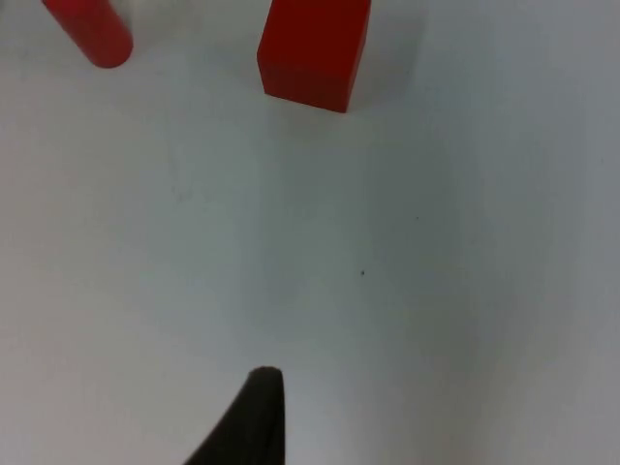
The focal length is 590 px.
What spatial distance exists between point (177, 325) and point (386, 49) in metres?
0.199

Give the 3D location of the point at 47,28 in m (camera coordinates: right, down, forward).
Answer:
(-0.157, -0.133, 0.359)

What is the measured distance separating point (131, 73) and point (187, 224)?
99 millimetres

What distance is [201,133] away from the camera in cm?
34.5

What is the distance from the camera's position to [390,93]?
344mm

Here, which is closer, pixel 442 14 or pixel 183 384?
pixel 183 384

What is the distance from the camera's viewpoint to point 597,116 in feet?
1.108

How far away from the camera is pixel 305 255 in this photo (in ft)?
1.084

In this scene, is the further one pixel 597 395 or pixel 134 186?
pixel 134 186

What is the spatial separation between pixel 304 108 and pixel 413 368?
0.160 m

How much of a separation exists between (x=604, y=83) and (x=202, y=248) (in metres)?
0.248

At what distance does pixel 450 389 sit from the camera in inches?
12.42

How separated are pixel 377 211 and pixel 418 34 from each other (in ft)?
0.360

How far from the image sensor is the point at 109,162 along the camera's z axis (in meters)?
0.344

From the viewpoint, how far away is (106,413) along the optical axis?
0.320 m

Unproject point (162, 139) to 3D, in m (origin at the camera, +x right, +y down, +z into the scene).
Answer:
(-0.085, -0.064, 0.345)

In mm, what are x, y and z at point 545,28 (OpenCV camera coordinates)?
(138, -129, 348)

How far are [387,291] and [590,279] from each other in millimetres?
109

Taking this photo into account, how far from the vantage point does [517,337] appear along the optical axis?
12.55 inches

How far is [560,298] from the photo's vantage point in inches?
12.65
